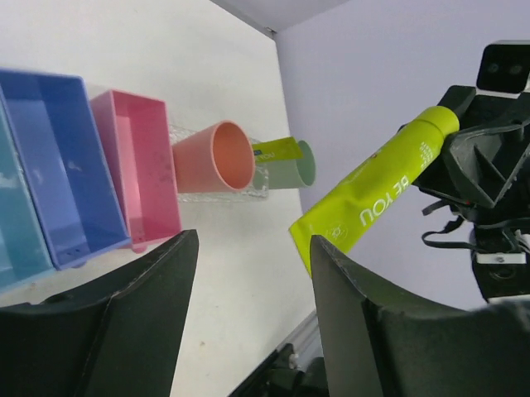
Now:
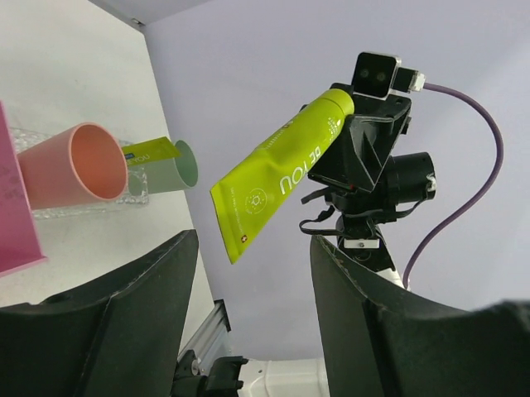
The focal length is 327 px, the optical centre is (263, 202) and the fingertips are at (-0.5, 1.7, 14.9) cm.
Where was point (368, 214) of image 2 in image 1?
[504, 225]
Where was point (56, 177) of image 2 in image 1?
[199, 166]
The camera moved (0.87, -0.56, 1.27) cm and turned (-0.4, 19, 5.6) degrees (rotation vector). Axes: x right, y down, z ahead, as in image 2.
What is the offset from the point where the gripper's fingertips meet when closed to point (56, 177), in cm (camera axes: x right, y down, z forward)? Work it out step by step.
Same point in image 1: (199, 166)
Lens distortion: small, but the parallax is too slight for a reliable depth
Depth by eye ≈ 31.9 cm
Right of the camera ≈ -20.4 cm
Down from the camera ≈ -2.5 cm
Offset = (right, down, depth) − fingertips = (-20.4, -2.5, 31.9) − (-0.5, 1.7, 14.9) = (-19.9, -4.2, 17.0) cm
Would the fingertips close on that exact spot? no
